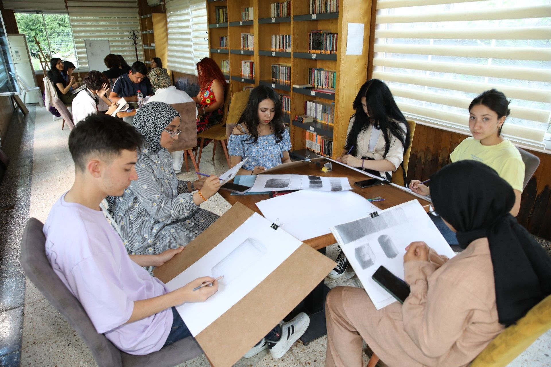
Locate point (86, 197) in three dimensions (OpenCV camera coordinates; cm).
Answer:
(-57, 4, 105)

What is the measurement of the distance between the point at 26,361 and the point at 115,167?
4.81ft

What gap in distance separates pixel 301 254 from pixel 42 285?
2.45ft

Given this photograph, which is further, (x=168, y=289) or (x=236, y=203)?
(x=236, y=203)

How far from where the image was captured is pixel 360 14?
323cm

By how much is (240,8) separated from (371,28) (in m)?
2.70

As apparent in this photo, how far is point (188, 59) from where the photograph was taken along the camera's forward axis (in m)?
7.51

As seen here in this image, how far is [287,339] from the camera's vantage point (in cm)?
174

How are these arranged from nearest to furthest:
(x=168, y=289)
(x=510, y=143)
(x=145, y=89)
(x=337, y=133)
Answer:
(x=168, y=289)
(x=510, y=143)
(x=337, y=133)
(x=145, y=89)

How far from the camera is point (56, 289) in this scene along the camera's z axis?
908mm

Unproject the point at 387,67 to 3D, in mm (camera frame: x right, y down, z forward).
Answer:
(1068, -1106, 3312)

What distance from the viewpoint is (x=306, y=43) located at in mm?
4020

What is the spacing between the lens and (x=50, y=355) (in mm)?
1844

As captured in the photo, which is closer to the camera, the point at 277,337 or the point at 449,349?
the point at 449,349

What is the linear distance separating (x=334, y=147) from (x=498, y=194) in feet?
8.89

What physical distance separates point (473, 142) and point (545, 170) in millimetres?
844

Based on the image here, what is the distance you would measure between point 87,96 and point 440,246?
444 centimetres

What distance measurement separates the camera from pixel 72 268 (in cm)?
95

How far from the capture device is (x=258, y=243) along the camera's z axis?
129 centimetres

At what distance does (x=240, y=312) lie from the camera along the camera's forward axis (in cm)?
106

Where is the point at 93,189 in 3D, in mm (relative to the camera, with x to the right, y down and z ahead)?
(-554, 20, 1059)

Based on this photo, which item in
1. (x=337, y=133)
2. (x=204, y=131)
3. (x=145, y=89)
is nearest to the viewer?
(x=337, y=133)

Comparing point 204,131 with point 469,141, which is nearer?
point 469,141
